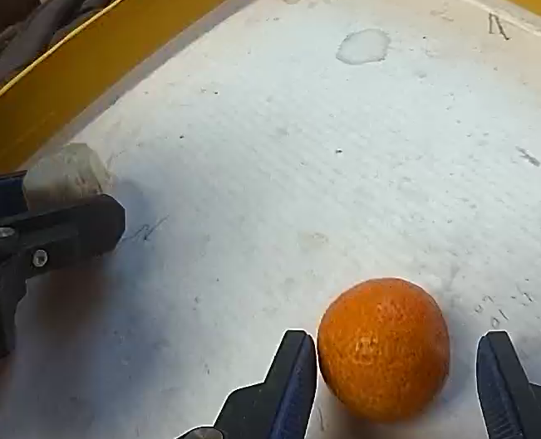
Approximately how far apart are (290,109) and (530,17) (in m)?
0.110

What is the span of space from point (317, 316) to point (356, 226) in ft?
0.105

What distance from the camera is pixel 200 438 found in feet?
0.268

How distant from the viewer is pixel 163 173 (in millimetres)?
193

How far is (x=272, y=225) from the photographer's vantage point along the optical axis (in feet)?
0.555

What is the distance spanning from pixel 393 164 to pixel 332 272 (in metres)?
0.044

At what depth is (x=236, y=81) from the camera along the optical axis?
20.9 centimetres

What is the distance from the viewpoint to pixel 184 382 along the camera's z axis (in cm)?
14.9

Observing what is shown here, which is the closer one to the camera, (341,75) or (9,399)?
(9,399)

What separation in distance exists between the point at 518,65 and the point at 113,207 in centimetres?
16.0

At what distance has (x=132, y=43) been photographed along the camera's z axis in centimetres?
21.1

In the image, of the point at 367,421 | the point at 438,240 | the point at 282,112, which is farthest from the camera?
the point at 282,112

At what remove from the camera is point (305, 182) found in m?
0.175

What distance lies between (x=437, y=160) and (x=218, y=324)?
0.296 feet

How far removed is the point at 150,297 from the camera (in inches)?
6.57

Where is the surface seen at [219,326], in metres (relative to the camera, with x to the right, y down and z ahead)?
(-0.016, 0.033, 0.155)

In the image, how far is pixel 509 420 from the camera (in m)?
0.080

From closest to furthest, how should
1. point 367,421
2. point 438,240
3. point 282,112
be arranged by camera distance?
point 367,421 → point 438,240 → point 282,112

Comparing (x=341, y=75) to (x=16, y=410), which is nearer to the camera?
(x=16, y=410)

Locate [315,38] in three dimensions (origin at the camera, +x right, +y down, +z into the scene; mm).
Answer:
(17, -79, 213)

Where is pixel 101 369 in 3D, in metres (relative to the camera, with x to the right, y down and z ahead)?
(-0.058, 0.048, 0.158)

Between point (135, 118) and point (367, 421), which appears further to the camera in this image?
point (135, 118)

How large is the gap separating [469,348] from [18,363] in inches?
6.08
